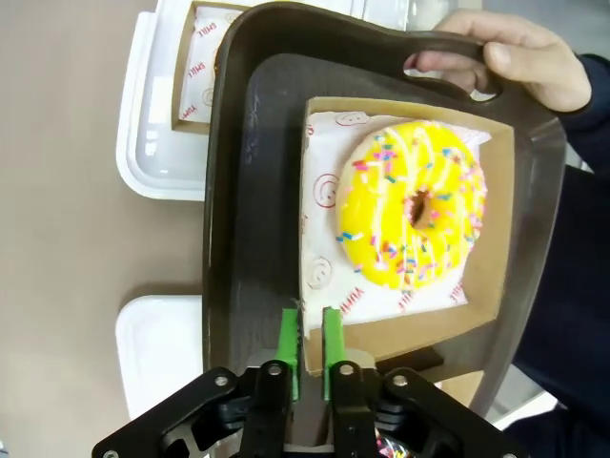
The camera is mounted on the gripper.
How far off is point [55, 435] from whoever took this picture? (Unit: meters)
About 0.352 m.
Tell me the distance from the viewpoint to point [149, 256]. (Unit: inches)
About 13.7 in.
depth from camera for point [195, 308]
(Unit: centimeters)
About 35.7 cm.
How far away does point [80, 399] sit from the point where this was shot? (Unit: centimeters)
About 35.5 cm.
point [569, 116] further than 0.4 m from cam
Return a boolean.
False
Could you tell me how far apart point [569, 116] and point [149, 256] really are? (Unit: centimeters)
About 42.2 cm.
